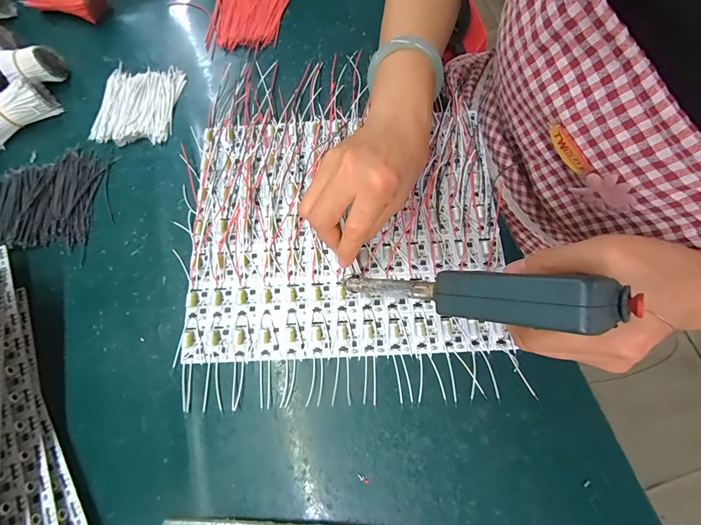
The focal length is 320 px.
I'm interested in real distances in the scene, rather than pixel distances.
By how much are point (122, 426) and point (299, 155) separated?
0.944 ft

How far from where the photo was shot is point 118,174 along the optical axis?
0.333m

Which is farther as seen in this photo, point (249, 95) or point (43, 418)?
point (249, 95)

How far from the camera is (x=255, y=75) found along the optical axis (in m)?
0.363

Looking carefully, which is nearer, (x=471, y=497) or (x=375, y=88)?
(x=471, y=497)

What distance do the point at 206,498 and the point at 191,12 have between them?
50.7 centimetres

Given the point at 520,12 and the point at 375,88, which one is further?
the point at 375,88

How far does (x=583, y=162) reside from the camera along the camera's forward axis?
0.222 m

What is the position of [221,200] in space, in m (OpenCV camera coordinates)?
(-0.126, -0.061, 0.315)

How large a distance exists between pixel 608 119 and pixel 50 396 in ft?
1.524

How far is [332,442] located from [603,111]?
0.298 meters

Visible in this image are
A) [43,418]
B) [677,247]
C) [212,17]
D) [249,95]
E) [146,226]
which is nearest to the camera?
[677,247]

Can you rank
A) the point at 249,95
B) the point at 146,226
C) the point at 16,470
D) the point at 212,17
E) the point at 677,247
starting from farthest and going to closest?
the point at 212,17
the point at 249,95
the point at 146,226
the point at 16,470
the point at 677,247

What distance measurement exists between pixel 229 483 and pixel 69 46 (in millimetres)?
508

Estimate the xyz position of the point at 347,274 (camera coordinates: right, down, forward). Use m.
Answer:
(-0.003, 0.011, 0.293)

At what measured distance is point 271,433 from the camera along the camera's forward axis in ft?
0.850

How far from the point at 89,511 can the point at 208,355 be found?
13.5 cm

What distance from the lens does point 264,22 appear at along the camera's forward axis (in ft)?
1.242

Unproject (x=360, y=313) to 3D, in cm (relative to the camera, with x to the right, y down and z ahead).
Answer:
(0.8, 4.5, 28.5)

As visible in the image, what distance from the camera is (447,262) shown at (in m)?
0.295

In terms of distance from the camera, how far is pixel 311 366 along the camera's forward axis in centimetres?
27.3

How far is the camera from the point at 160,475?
0.251 m

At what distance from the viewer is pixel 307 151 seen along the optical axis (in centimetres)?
33.4
